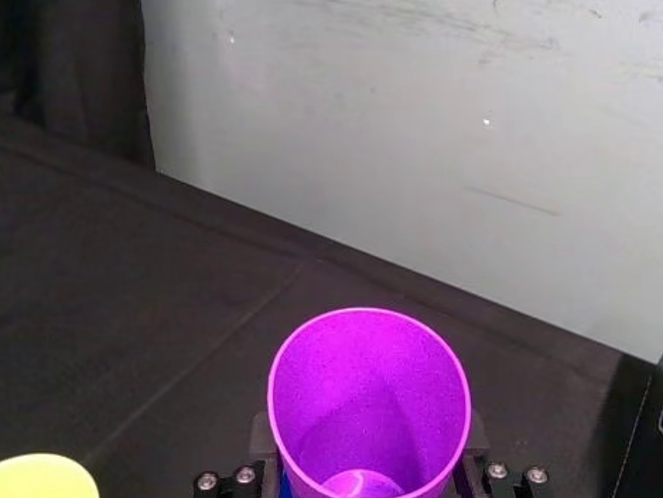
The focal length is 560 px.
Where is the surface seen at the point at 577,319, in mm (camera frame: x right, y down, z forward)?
(311, 89, 701)

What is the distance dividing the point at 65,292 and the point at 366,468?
1.068 ft

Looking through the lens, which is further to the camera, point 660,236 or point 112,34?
point 112,34

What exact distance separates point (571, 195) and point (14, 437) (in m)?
0.581

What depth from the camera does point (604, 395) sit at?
0.368 m

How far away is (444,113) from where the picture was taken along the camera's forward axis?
0.680m

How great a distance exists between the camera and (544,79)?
1.951ft

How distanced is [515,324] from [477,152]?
31.3 centimetres

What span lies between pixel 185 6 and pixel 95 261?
0.526m

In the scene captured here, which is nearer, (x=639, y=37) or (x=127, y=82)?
(x=639, y=37)

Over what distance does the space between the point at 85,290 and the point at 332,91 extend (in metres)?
0.448

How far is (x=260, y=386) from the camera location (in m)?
0.368

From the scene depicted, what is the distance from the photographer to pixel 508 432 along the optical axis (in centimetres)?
34.2

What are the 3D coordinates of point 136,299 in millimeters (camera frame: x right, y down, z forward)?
(-154, 40, 438)

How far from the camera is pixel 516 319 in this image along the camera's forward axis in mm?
428

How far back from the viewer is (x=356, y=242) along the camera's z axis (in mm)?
865

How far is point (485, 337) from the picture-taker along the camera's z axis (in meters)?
0.411

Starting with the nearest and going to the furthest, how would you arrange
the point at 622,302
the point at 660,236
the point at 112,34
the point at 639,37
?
the point at 639,37, the point at 660,236, the point at 622,302, the point at 112,34

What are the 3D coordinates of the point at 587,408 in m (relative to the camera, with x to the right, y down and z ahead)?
(0.166, 0.103, 0.358)

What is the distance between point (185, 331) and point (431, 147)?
42.7 cm

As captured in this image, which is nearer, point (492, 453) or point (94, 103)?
point (492, 453)

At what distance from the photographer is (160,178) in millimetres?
604

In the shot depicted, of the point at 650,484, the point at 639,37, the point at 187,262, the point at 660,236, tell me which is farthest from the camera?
the point at 660,236
